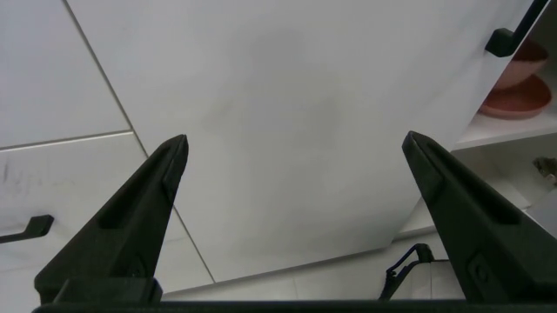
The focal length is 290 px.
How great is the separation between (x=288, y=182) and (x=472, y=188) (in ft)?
0.773

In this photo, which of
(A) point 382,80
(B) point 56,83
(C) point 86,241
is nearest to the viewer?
(C) point 86,241

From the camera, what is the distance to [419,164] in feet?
0.383

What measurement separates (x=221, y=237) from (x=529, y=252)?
35.8 cm

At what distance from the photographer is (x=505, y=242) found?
0.073 m

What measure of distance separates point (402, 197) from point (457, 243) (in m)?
0.365

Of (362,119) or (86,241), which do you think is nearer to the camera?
(86,241)

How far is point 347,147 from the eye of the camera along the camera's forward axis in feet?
0.979

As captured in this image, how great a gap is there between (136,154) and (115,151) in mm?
16

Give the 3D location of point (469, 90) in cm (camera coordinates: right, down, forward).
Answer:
(18.8, -6.7, 27.6)

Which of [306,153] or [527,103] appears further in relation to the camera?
[527,103]

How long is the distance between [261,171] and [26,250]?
27.7 centimetres

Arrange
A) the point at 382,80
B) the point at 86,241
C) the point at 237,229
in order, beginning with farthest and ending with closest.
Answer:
the point at 237,229, the point at 382,80, the point at 86,241

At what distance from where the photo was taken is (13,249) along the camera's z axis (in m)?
0.302

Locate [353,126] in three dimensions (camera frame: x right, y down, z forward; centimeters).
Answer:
(7.3, -3.2, 27.6)

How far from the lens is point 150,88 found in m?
0.196

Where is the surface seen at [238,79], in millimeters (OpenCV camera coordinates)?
(-30, -58, 207)

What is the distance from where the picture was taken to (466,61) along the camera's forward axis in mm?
245

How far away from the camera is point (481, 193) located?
9.0 cm

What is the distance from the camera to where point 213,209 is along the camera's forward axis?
1.078 feet

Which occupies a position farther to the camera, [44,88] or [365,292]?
[365,292]

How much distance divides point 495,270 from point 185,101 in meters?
0.201

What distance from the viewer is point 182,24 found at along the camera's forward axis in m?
0.170
